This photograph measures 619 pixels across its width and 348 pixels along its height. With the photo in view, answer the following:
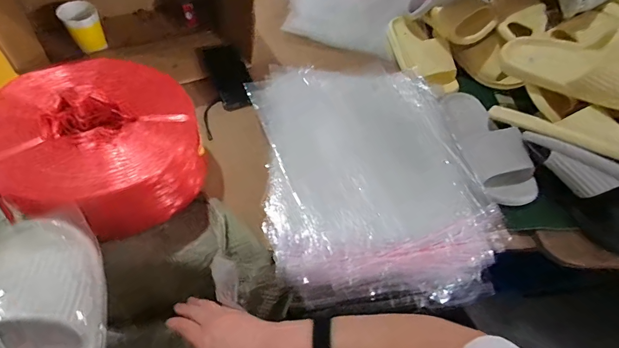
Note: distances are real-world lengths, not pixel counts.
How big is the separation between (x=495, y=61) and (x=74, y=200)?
78.9 centimetres

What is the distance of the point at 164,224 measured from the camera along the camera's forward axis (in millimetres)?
559

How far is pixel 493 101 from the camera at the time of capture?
808 millimetres

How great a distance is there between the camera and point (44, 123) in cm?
47.4

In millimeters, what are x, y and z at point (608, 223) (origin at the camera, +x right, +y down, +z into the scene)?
(488, 81, 569)

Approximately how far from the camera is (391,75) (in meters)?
0.736

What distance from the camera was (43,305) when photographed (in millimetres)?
341

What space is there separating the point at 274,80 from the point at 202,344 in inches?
18.50

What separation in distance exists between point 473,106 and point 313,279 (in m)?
0.501

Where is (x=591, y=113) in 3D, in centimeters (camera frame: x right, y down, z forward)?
(45.6, -9.8, 56.5)

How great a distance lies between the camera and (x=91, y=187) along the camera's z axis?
43.7 centimetres

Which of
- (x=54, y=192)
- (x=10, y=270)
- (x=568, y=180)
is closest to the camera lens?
(x=10, y=270)

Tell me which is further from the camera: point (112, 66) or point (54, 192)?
point (112, 66)

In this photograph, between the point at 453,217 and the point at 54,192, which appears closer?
the point at 54,192

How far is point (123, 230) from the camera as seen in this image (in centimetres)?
51.1

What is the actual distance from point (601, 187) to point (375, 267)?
391 mm

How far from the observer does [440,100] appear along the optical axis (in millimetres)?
714

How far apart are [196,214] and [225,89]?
307 mm

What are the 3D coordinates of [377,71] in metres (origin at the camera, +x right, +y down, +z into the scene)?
(0.148, -0.222, 0.752)

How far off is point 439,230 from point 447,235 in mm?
13

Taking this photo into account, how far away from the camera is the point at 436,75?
0.816 metres

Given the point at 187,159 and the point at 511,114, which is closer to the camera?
the point at 187,159

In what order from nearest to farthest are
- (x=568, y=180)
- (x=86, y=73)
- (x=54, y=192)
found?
1. (x=54, y=192)
2. (x=86, y=73)
3. (x=568, y=180)
